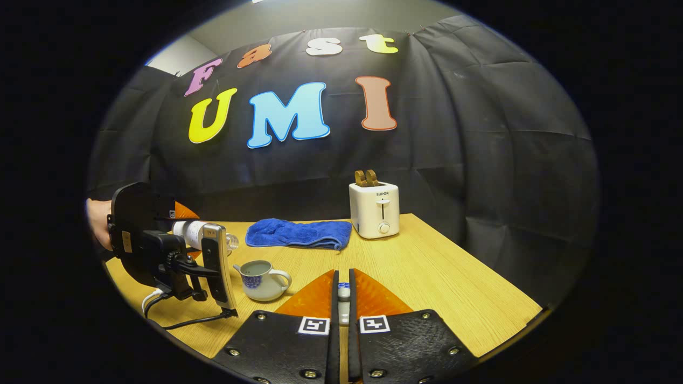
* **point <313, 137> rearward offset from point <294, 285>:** 37.4 cm
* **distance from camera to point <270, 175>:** 66.8 cm
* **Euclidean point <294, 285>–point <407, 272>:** 22.1 cm
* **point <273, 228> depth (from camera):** 53.9 cm
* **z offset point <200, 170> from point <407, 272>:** 36.2 cm
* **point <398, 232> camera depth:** 50.0 cm
